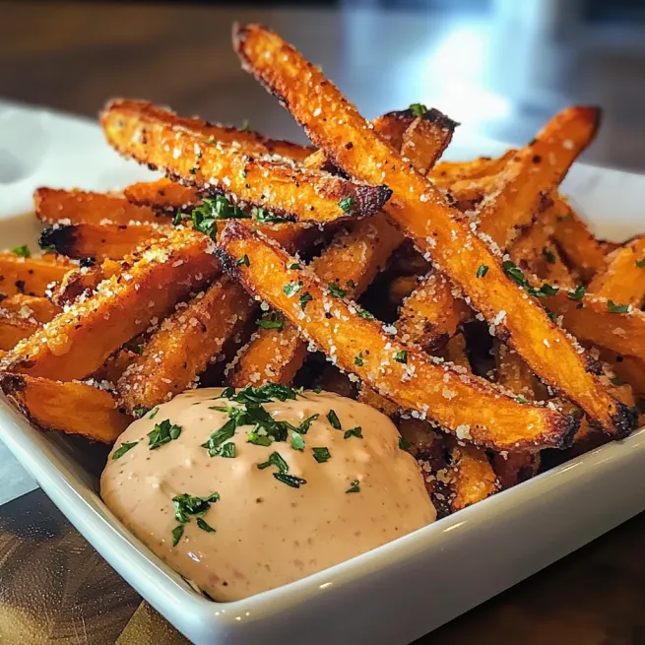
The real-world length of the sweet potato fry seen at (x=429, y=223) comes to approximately 101 mm.
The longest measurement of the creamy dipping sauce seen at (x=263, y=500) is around 52 mm.
